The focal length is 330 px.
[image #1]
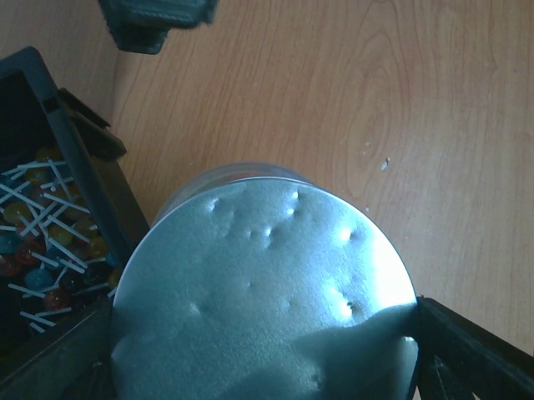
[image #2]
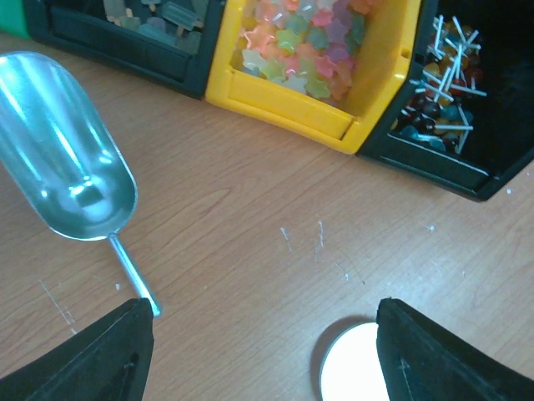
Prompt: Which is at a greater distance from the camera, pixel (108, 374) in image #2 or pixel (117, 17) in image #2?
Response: Pixel (117, 17) in image #2.

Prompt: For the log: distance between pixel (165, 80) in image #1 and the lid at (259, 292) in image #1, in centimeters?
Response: 20.7 cm.

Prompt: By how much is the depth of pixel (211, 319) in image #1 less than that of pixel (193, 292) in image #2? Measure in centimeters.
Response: 15.9 cm.

